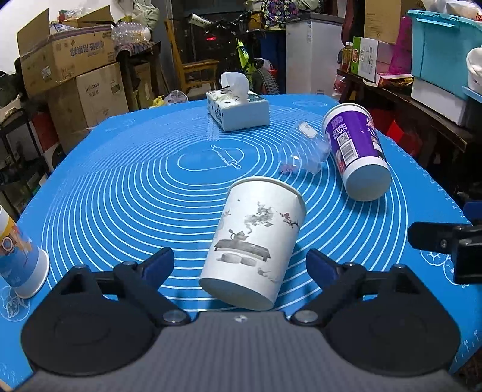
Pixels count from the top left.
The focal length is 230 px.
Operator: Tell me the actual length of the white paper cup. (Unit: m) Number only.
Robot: 0.086
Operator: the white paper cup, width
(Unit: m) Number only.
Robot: 0.049
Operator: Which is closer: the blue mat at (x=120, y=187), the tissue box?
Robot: blue mat
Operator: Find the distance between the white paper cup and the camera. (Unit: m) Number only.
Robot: 0.124
